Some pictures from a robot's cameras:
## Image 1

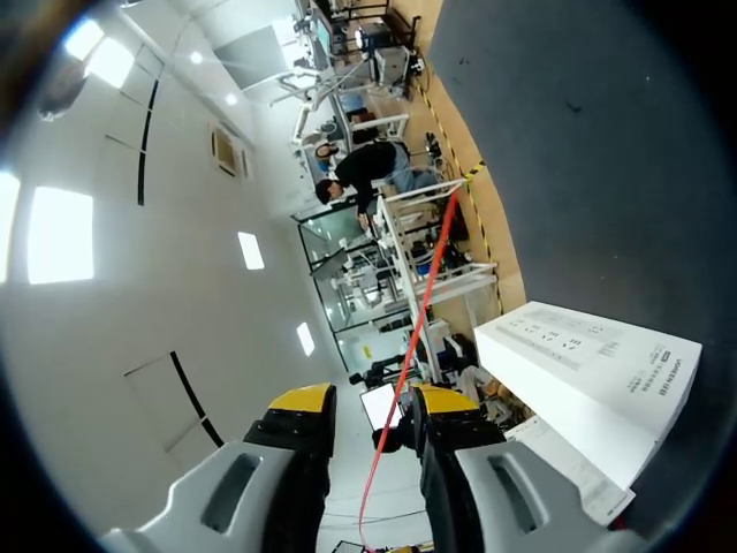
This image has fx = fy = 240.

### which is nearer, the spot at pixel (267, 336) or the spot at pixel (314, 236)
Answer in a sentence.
Between the spot at pixel (267, 336) and the spot at pixel (314, 236), the one that comes first in depth is the spot at pixel (267, 336).

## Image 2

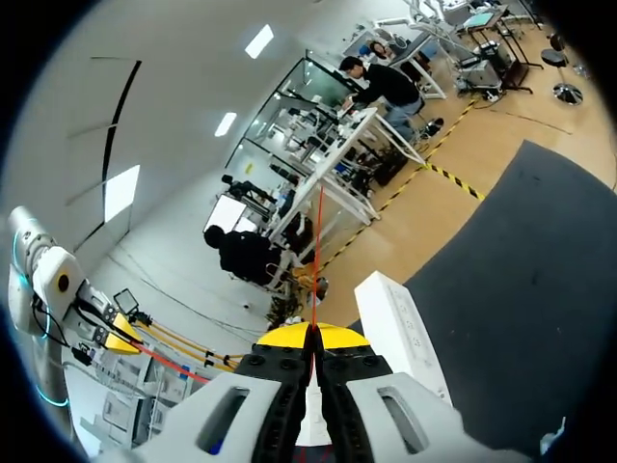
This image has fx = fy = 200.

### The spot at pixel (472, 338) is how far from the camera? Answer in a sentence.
Seen from the camera, the spot at pixel (472, 338) lies at a depth of 0.22 meters.

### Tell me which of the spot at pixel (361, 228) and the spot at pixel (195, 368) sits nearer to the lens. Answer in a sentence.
From the camera's viewpoint, the closer of the spot at pixel (361, 228) and the spot at pixel (195, 368) is the spot at pixel (195, 368).

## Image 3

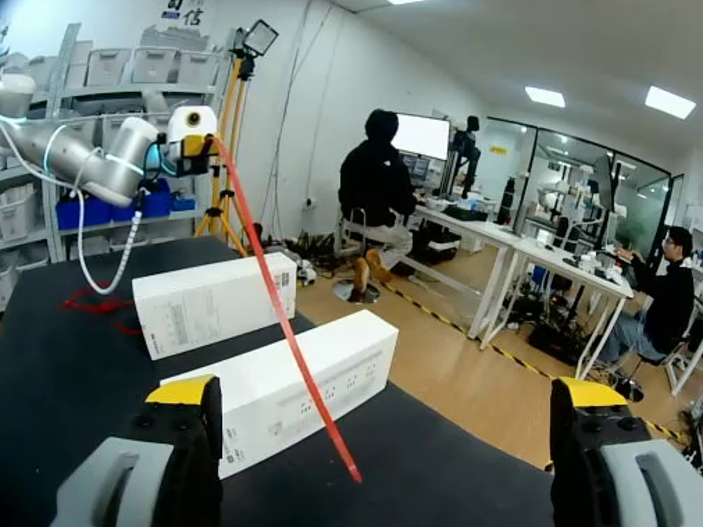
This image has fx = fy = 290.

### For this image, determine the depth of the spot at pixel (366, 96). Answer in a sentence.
The spot at pixel (366, 96) has a depth from the camera of 3.04 meters.

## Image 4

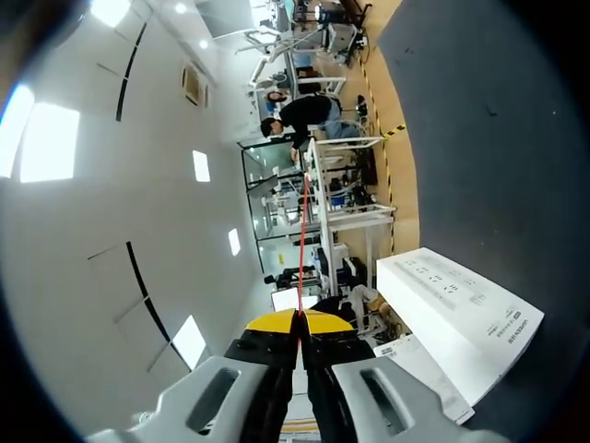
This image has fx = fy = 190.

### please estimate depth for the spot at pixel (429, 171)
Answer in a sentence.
The range from the camera to the spot at pixel (429, 171) is 0.27 meters.

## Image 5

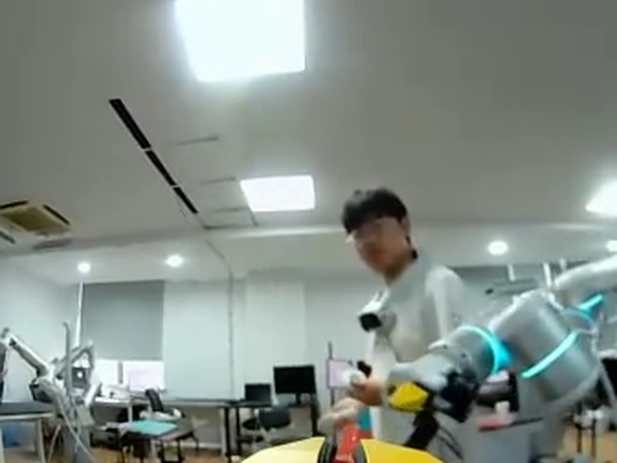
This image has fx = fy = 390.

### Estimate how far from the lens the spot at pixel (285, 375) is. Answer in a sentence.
The distance between the lens and the spot at pixel (285, 375) is 4.44 meters.

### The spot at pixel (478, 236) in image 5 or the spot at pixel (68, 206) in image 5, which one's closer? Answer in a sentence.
Checking the spot at pixel (68, 206) in image 5 against the spot at pixel (478, 236) in image 5, the one with less depth is the spot at pixel (68, 206) in image 5.

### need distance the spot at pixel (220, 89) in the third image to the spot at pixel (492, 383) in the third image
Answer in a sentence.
The 3D distance between the spot at pixel (220, 89) in the third image and the spot at pixel (492, 383) in the third image comes to 2.71 meters.

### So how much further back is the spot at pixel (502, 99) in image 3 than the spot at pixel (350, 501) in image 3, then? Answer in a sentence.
The depth gap between the spot at pixel (350, 501) in image 3 and the farther spot at pixel (502, 99) in image 3 is 4.06 meters.

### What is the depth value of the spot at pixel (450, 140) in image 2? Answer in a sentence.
The spot at pixel (450, 140) in image 2 appears at a camera distance of 1.47 meters.

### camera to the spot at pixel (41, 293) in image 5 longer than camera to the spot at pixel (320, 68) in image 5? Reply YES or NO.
YES

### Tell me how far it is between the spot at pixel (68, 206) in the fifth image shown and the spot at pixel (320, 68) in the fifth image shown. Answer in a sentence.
The straight-line distance between the spot at pixel (68, 206) in the fifth image shown and the spot at pixel (320, 68) in the fifth image shown is 2.73 meters.

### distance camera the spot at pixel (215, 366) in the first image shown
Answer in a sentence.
The spot at pixel (215, 366) in the first image shown appears at a camera distance of 1.92 meters.

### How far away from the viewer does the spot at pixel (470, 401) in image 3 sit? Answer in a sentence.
The distance between the lens and the spot at pixel (470, 401) in image 3 is 1.33 meters.

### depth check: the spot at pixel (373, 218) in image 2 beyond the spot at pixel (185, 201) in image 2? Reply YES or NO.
NO

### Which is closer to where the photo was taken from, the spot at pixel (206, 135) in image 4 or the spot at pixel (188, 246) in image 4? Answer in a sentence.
Comparing how far the spot at pixel (206, 135) in image 4 and the spot at pixel (188, 246) in image 4 are from the camera, the nearer is the spot at pixel (188, 246) in image 4.

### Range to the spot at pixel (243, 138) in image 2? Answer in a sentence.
Seen from the camera, the spot at pixel (243, 138) in image 2 lies at a depth of 5.08 meters.

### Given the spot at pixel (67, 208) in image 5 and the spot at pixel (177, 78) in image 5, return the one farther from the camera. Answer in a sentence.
Of the spot at pixel (67, 208) in image 5 and the spot at pixel (177, 78) in image 5, the more distant from the viewpoint is the spot at pixel (67, 208) in image 5.

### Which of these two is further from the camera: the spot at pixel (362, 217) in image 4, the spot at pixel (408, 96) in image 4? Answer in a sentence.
Ranking the spot at pixel (362, 217) in image 4 and the spot at pixel (408, 96) in image 4 by depth, the farther comes out as the spot at pixel (362, 217) in image 4.

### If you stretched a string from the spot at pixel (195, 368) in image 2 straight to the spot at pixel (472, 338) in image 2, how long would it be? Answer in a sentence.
From the spot at pixel (195, 368) in image 2 to the spot at pixel (472, 338) in image 2 it is 2.01 meters.

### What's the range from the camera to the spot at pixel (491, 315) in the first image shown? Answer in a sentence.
The camera's distance to the spot at pixel (491, 315) in the first image shown comes out to 2.13 meters.

